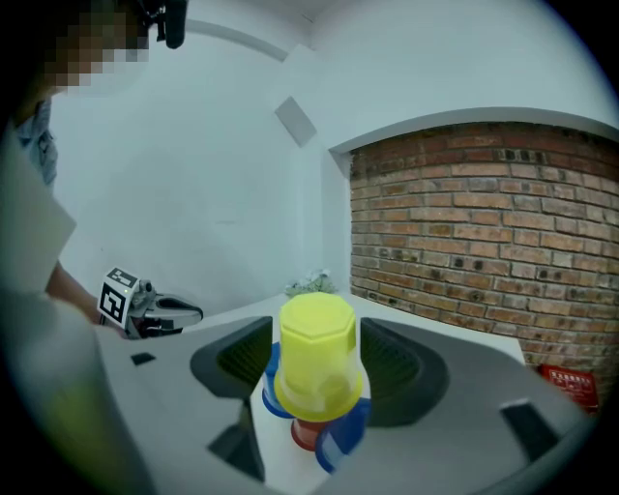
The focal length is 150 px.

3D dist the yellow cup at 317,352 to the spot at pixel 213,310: 23.9 inches
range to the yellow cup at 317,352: 2.9 inches
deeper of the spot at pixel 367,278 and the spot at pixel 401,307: the spot at pixel 367,278
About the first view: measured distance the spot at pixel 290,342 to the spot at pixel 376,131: 27.3 inches
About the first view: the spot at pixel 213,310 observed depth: 19.0 inches
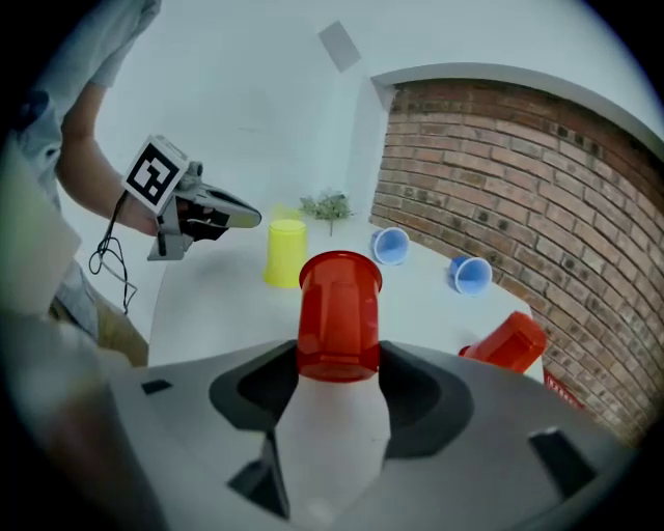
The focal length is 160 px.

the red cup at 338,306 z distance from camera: 3.8 inches
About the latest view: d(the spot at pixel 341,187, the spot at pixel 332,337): 26.7 inches
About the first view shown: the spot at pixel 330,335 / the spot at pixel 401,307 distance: 27.6 inches
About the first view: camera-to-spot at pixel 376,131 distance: 18.2 inches
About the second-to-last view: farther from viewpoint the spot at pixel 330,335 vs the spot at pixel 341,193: the spot at pixel 341,193
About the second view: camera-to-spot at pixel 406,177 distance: 24.1 inches
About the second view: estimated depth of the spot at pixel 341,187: 25.5 inches
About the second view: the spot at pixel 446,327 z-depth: 6.8 inches
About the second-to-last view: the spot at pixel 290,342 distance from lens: 3.1 inches
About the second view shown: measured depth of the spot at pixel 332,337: 3.4 inches
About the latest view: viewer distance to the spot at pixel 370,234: 18.1 inches
